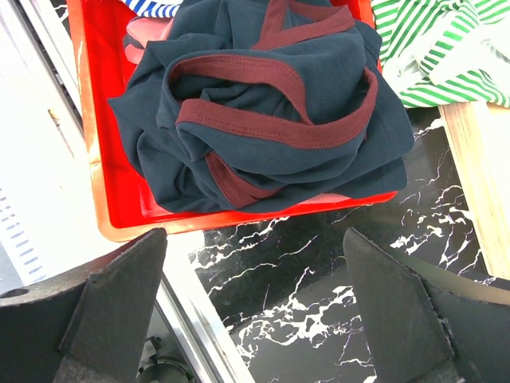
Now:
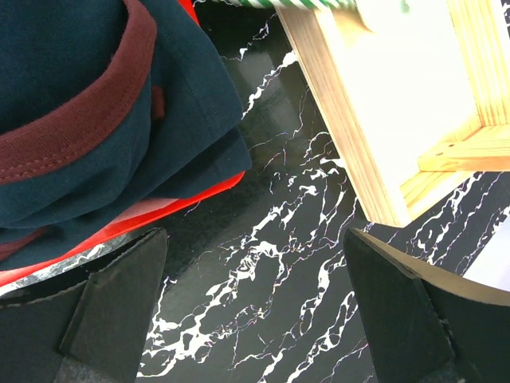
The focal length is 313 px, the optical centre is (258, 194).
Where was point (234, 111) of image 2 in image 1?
[409, 143]
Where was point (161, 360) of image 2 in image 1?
[286, 332]
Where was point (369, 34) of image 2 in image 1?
out of view
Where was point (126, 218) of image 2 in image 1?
[315, 201]
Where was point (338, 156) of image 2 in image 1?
[467, 208]
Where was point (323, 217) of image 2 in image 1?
[444, 258]
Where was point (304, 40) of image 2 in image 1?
[453, 112]
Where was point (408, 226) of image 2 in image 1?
out of view
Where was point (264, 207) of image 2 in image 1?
[394, 235]
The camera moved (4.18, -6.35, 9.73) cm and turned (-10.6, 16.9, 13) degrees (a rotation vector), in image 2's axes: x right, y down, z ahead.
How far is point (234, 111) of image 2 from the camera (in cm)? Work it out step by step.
Match in image 1: (409, 143)
Lens distortion: small
Without the rotation = (409, 143) rotated by (10.6, -16.9, -13) degrees = (292, 66)
Shift in x = 292 - 234 = 58 px
Pixels from centre = 292 - 258 = 34 px
Depth = (focal length * move right - pixels from centre * move ahead) / shift = (313 * 4.18 - 34 * 9.73) / 58 = (1308.34 - 330.82) / 58 = 977.52 / 58 = 16.9 cm
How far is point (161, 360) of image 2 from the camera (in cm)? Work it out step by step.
Match in image 1: (286, 332)
Lens distortion: small
Without the rotation = (286, 332) rotated by (10.6, -16.9, -13) degrees = (217, 269)
Shift in y = 269 - 360 = -91 px
Pixels from centre = 269 - 194 = 75 px
Depth = (focal length * move down - pixels from centre * move ahead) / shift = (313 * (-6.35) - 75 * 9.73) / (-91) = (-1987.55 - 729.75) / (-91) = -2717.3 / (-91) = 29.9 cm
